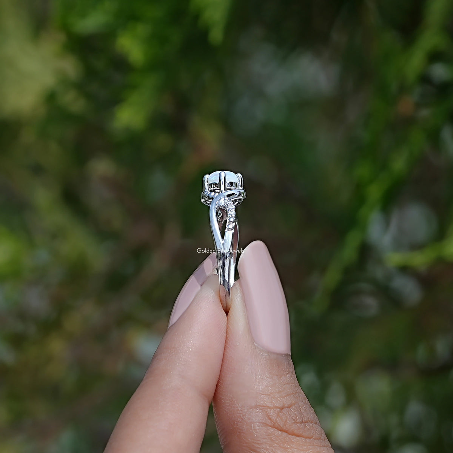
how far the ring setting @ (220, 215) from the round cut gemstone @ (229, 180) I get 0.3 inches.
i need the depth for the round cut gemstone Its depth is about 4.8 inches.
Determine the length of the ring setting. It's 1.0 inches long.
